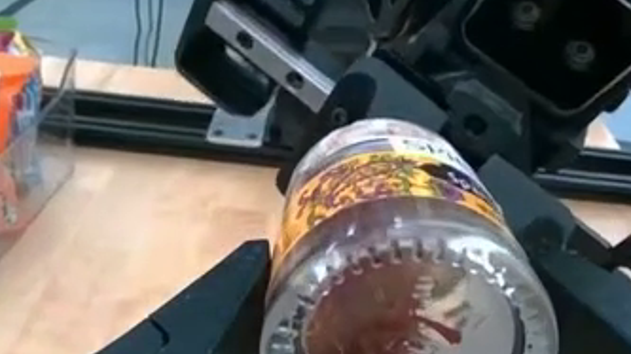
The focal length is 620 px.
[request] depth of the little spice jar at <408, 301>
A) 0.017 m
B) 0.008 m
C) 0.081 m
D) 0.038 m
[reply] C
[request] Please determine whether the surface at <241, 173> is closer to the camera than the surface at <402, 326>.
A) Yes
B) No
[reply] B
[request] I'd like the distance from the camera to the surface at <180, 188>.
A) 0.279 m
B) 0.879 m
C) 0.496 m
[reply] C
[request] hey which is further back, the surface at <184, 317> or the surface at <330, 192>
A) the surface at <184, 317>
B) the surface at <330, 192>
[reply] B
